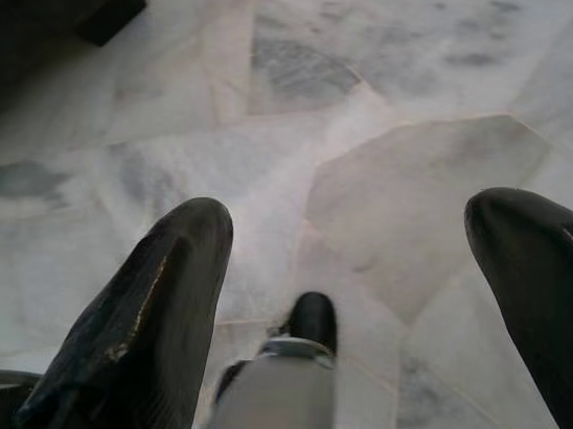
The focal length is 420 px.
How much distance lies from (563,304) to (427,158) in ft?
1.99

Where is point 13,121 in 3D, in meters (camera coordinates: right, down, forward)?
(-0.552, -0.188, 0.838)

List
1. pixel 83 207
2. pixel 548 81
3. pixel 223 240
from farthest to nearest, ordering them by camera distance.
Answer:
pixel 83 207
pixel 548 81
pixel 223 240

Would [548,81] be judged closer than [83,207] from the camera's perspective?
Yes

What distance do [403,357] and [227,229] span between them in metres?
0.58

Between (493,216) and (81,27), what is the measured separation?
0.88 m

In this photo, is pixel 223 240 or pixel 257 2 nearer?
pixel 223 240

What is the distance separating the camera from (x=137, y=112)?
776mm

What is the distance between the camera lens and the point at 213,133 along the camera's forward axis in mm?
720

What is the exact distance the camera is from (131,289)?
63 mm

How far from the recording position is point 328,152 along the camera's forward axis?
2.203 feet

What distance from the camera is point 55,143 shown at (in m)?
0.81

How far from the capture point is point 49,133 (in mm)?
819

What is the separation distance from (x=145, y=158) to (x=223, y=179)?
6.28 inches

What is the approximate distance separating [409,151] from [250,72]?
301mm

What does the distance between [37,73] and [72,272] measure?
1.365ft

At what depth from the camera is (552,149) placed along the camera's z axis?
0.62 meters

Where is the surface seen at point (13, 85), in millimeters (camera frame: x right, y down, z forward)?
(-556, -263, 842)

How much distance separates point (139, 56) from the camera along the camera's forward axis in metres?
0.80

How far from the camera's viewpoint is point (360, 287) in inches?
25.15

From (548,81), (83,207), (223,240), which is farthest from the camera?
(83,207)

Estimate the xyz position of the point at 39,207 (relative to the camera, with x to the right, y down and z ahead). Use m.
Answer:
(-0.472, -0.014, 0.800)
